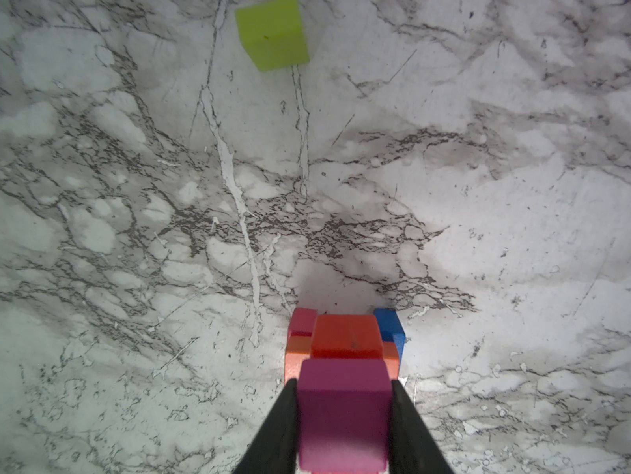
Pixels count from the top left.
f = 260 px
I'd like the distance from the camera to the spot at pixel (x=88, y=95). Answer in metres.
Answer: 0.176 metres.
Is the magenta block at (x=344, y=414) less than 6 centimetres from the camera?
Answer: No.
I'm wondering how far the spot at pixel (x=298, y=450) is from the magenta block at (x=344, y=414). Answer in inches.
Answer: 0.8 inches.
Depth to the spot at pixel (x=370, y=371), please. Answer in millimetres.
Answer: 86 millimetres.
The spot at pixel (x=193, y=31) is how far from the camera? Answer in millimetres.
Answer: 164 millimetres.
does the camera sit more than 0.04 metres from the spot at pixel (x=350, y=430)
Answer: Yes.
